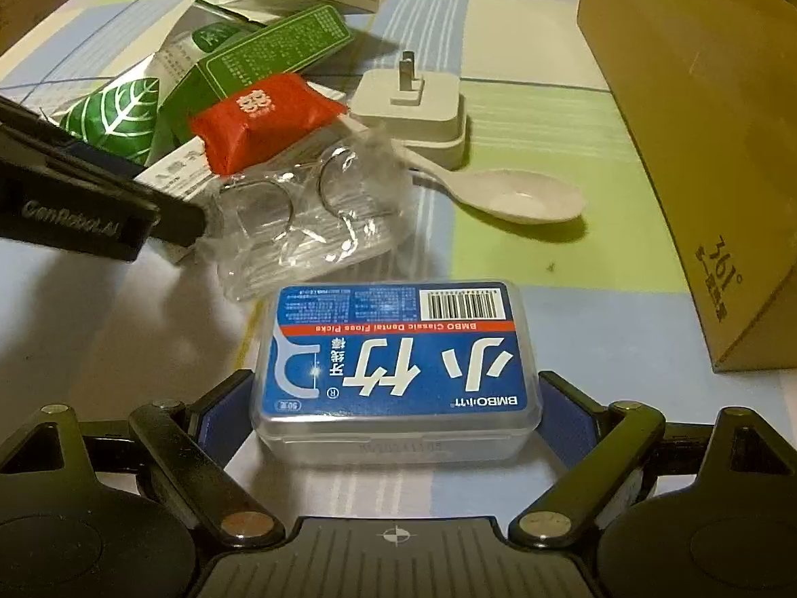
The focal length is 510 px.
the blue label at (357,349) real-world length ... 6.7 cm
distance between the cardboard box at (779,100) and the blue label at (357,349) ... 15.8 cm
